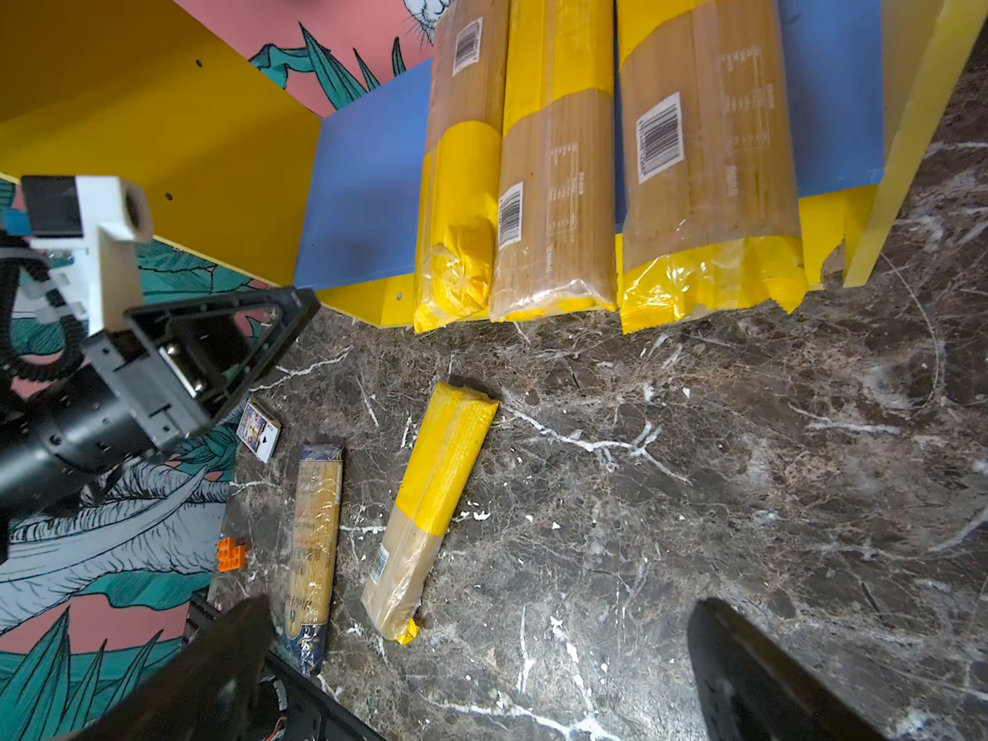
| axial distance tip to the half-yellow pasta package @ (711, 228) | 15 cm |
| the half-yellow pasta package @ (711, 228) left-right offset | 11 cm right |
